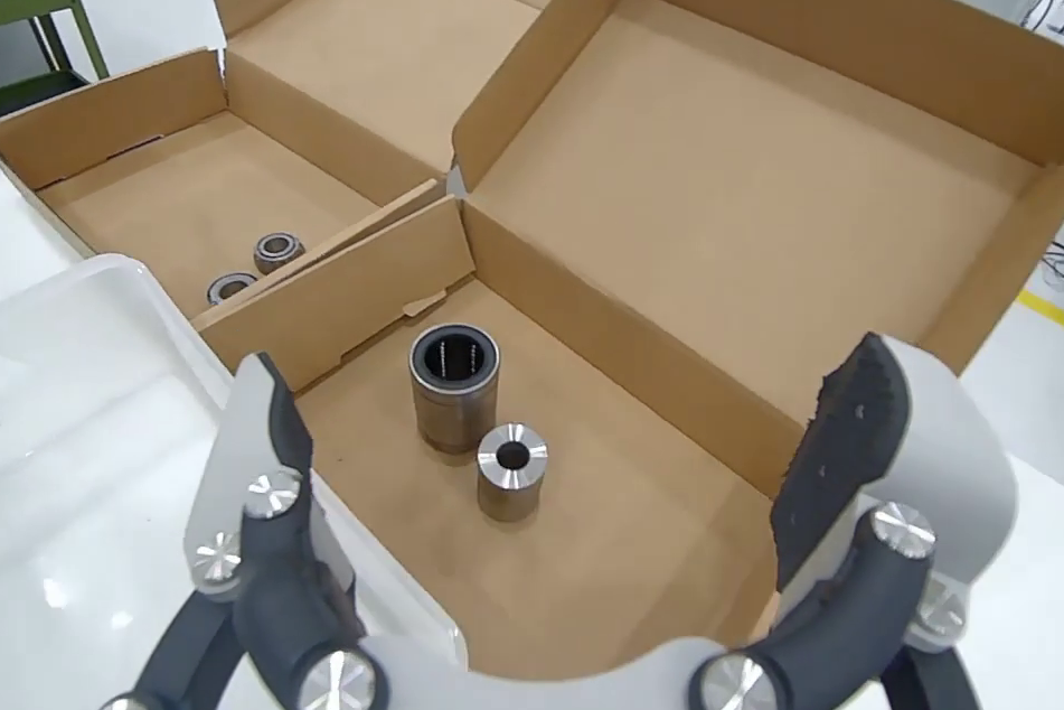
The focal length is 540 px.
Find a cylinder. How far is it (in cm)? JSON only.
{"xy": [454, 401], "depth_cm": 28.5}
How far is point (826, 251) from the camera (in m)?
0.30
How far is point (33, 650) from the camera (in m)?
0.24
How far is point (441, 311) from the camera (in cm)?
40.1
